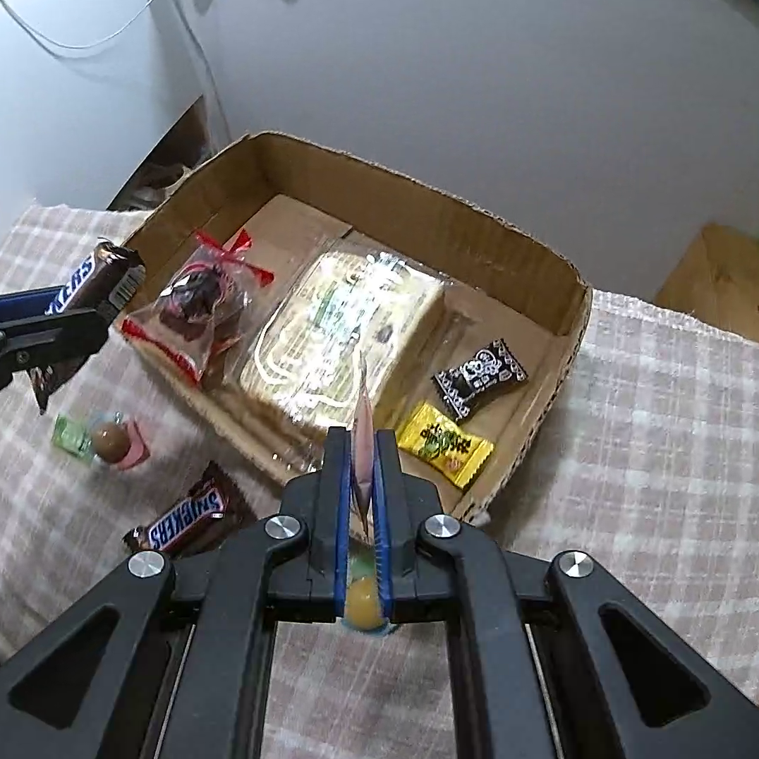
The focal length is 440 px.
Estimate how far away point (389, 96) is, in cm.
62.8
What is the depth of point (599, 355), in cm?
24.5
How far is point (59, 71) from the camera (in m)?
0.411
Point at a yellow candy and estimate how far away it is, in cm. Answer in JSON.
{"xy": [444, 443], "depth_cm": 21.9}
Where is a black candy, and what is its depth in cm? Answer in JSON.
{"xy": [482, 379], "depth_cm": 23.0}
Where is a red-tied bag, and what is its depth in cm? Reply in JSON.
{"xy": [204, 302], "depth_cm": 22.0}
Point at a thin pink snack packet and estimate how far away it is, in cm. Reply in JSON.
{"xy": [362, 443], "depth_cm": 12.5}
